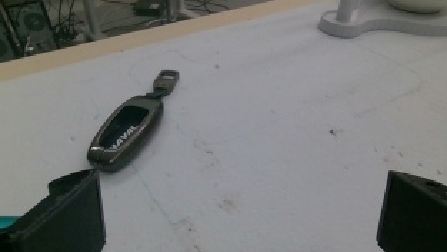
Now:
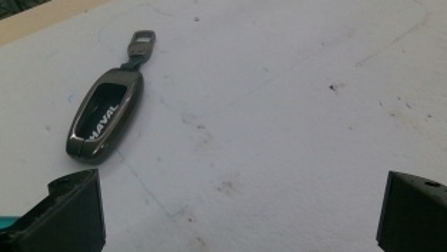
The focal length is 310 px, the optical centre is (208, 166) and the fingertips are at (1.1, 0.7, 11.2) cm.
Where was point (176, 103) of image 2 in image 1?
[190, 131]
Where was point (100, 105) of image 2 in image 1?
[122, 124]
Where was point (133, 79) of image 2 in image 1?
[154, 106]
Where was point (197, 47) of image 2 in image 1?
[215, 88]
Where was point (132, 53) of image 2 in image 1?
[156, 86]
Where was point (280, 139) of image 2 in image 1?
[281, 170]
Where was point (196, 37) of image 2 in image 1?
[214, 80]
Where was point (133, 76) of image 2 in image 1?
[155, 103]
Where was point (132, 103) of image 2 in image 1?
[150, 126]
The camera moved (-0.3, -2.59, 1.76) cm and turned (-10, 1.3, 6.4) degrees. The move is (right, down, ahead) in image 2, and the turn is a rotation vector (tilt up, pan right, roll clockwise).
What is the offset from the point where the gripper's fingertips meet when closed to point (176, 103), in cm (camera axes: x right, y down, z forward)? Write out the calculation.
Match in image 1: (190, 131)
Lens distortion: small
Corrected for the turn = (190, 131) rotated by (10, -1.3, -6.4) degrees = (175, 77)
Shift in y = 77 - 103 = -26 px
Pixels from centre = 77 - 166 = -89 px
Depth = (focal length * move down - pixels from centre * move ahead) / shift = (310 * (-2.59) - (-89) * 1.76) / (-26) = (-802.9 - (-156.64)) / (-26) = -646.26 / (-26) = 24.9 cm
Right of the camera = (x - centre x) * depth / focal length = (176 - 208) * 24.9 / 310 = -2.6 cm
Down from the camera = (y - centre y) * depth / focal length = (103 - 166) * 24.9 / 310 = -5.1 cm
Offset = (right, down, depth) - fingertips = (-2.6, -5.1, 24.9) - (1.1, 0.7, 11.2) = (-3.7, -5.8, 13.7) cm
Would closing now pinch that exact spot? no
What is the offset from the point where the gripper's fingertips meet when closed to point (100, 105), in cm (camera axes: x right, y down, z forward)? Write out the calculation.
Match in image 1: (122, 124)
Lens distortion: small
Corrected for the turn = (122, 124) rotated by (10, -1.3, -6.4) degrees = (104, 78)
Shift in y = 78 - 105 = -27 px
Pixels from centre = 78 - 166 = -88 px
Depth = (focal length * move down - pixels from centre * move ahead) / shift = (310 * (-2.59) - (-88) * 1.76) / (-27) = (-802.9 - (-154.88)) / (-27) = -648.02 / (-27) = 24.0 cm
Right of the camera = (x - centre x) * depth / focal length = (100 - 208) * 24.0 / 310 = -8.4 cm
Down from the camera = (y - centre y) * depth / focal length = (105 - 166) * 24.0 / 310 = -4.7 cm
Offset = (right, down, depth) - fingertips = (-8.4, -4.7, 24.0) - (1.1, 0.7, 11.2) = (-9.5, -5.4, 12.8) cm
Would closing now pinch that exact spot? no
